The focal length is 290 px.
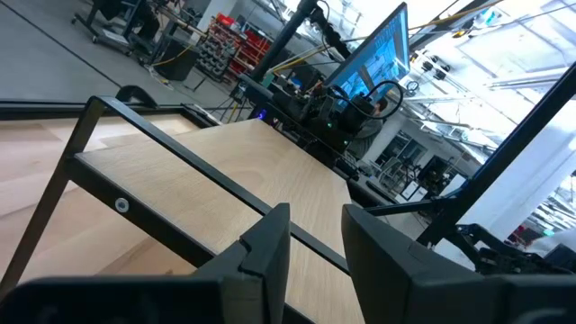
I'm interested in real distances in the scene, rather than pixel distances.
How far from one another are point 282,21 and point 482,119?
3114 millimetres

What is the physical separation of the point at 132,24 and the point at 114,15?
27.5 centimetres

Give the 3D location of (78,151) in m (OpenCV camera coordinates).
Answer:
(-0.113, -0.007, 0.155)

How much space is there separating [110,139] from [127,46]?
3717 millimetres

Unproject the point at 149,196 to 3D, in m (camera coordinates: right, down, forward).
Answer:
(-0.079, 0.018, 0.163)

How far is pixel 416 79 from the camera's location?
4220 millimetres

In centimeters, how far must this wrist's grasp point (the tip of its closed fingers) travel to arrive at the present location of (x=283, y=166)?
29.4

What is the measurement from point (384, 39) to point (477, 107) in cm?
385.0

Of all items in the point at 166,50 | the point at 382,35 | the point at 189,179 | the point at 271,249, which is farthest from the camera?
the point at 166,50

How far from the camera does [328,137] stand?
72.9 cm

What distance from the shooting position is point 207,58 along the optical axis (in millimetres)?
4062

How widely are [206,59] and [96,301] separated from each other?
445.2 centimetres

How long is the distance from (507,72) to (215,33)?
396.4 cm

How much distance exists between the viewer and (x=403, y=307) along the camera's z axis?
0.198ft

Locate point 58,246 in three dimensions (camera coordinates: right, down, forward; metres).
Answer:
(-0.228, 0.079, 0.283)

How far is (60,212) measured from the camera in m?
0.317

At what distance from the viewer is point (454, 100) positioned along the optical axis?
415.1 centimetres

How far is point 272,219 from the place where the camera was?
0.090 metres

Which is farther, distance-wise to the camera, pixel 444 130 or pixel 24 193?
pixel 444 130

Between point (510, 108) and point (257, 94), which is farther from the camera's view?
point (510, 108)

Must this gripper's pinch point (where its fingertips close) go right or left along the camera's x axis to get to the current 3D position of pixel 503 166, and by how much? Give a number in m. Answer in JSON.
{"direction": "right", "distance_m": 0.485}

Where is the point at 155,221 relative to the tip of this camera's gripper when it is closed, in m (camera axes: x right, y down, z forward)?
(-0.082, 0.011, 0.046)

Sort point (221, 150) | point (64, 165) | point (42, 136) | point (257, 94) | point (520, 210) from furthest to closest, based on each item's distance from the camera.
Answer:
point (520, 210) > point (257, 94) > point (42, 136) > point (221, 150) > point (64, 165)

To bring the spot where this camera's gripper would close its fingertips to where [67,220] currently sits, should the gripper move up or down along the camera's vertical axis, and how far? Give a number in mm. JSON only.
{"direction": "down", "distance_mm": 41}

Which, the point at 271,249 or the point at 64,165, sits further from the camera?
the point at 64,165

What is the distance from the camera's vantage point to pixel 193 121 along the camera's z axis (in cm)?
92.2

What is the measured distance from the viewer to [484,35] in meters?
3.813
